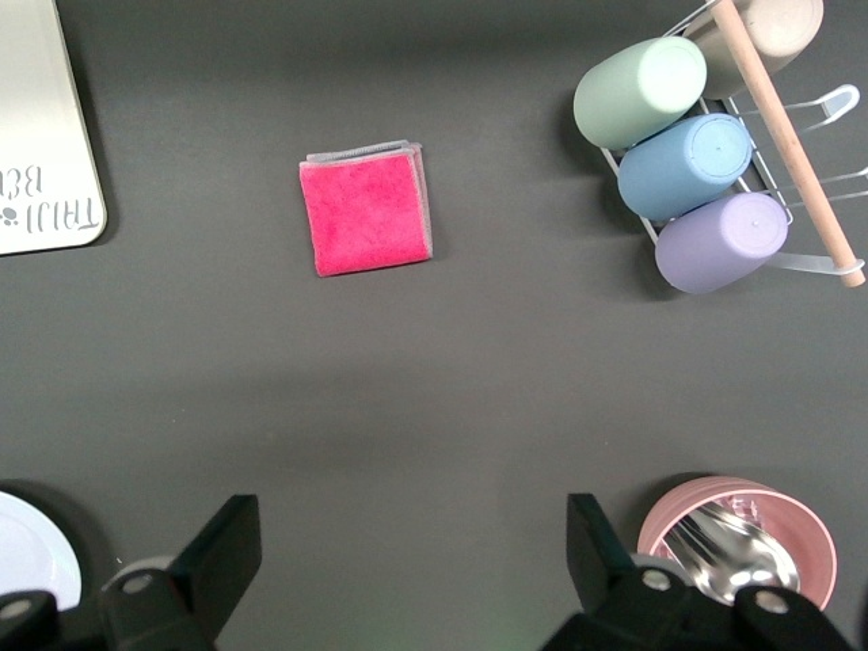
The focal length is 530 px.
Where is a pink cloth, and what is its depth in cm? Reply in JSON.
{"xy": [366, 195], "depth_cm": 53.3}
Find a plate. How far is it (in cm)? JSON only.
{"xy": [37, 556], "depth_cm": 61.0}
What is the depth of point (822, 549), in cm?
52.5
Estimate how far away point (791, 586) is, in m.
0.543
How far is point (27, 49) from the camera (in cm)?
52.4
